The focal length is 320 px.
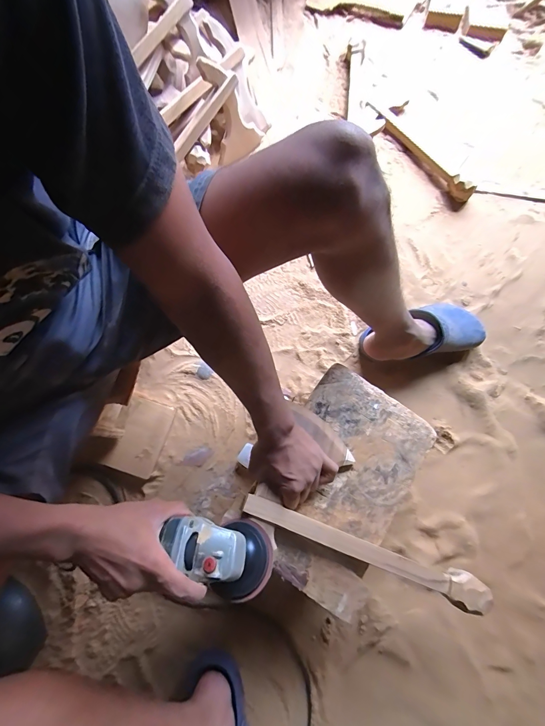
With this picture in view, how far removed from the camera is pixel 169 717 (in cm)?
44.9

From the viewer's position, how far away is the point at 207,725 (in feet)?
1.533

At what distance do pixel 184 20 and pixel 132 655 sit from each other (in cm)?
124.2

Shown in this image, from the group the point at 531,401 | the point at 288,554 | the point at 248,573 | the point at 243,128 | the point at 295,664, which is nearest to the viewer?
the point at 248,573

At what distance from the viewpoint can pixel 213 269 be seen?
27.7cm

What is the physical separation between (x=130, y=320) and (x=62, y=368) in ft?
0.344

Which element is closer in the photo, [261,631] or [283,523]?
[283,523]

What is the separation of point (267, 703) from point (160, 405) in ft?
1.893

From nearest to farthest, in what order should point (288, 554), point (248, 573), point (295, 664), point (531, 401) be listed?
point (248, 573), point (288, 554), point (295, 664), point (531, 401)

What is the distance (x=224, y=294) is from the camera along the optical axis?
0.286 meters

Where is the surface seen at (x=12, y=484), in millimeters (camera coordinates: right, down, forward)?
(-300, 140, 367)

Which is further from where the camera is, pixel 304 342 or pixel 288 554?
pixel 304 342

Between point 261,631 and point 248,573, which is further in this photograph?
point 261,631

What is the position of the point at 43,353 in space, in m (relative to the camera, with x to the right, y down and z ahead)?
(-0.247, -0.011, 0.343)

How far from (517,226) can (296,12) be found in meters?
0.887

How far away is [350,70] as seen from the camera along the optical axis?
0.875 meters

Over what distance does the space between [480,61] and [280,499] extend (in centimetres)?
119.0

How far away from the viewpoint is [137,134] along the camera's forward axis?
197 millimetres

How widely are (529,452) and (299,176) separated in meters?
0.724

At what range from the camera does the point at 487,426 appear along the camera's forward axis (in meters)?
0.677

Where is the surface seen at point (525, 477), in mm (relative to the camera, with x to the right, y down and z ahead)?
(519, 236, 654)

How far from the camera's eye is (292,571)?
46.8 centimetres

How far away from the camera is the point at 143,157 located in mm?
204
